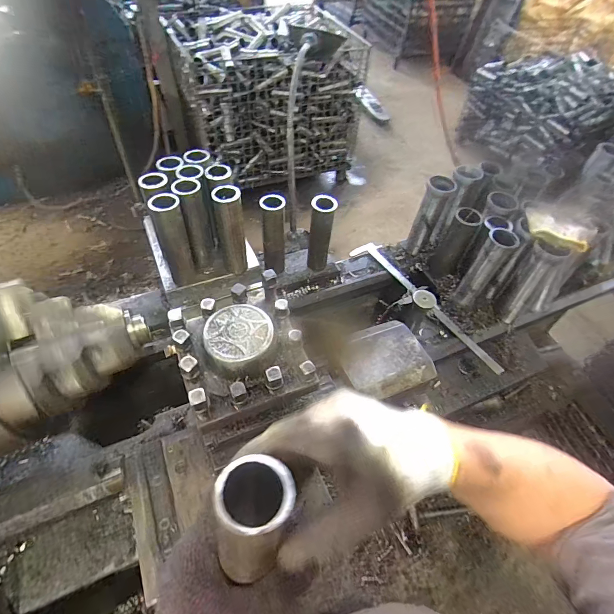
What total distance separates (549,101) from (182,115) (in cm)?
200.7

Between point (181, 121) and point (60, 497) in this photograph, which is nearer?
point (60, 497)

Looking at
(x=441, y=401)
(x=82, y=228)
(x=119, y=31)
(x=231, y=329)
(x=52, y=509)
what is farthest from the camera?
(x=82, y=228)

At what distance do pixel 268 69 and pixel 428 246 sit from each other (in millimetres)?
1454

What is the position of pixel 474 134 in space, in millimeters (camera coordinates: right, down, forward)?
(1136, -1169, 2507)

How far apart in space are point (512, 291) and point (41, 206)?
7.973 feet

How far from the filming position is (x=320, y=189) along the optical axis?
2.41m

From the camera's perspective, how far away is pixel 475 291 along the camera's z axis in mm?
741

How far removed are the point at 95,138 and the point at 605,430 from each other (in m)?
2.76

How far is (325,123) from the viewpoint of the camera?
206.1 cm

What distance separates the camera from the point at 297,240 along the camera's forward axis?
0.84 m

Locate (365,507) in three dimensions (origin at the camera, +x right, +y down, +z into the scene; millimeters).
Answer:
(38, 131, 241)

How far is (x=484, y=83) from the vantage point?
228.6cm

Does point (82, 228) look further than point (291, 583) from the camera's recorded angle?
Yes

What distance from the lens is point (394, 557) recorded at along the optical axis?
1.22m

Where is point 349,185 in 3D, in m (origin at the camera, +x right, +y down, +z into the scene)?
(0.265, -0.763, 2.326)

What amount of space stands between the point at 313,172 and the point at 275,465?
88.30 inches

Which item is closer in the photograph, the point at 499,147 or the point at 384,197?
the point at 384,197

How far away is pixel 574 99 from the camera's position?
189.1 cm

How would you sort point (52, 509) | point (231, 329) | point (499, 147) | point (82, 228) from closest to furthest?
1. point (231, 329)
2. point (52, 509)
3. point (82, 228)
4. point (499, 147)

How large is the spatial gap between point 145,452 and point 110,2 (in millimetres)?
2020

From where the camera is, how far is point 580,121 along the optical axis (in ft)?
6.34

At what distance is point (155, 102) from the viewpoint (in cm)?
198.1
